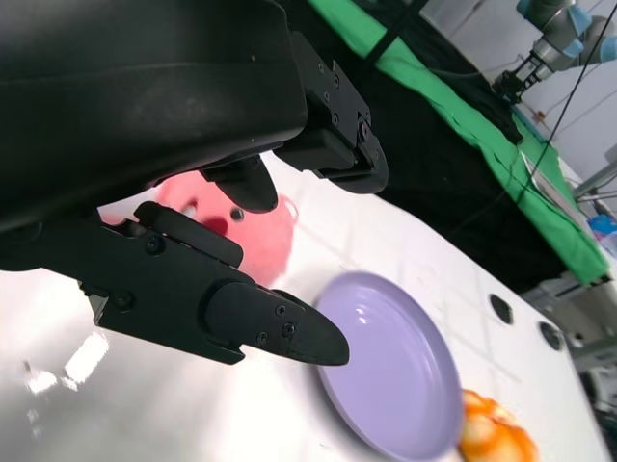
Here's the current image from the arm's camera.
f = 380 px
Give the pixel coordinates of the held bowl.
No held bowl in view, so I can't say.
Is a plate visible?
Yes.
Between the surface at (408, 394) and the surface at (433, 148), how far is it?
Approximately 61 centimeters.
How much distance separates the camera from the surface at (34, 215)?
The camera is 6 centimeters from the surface at (34, 215).
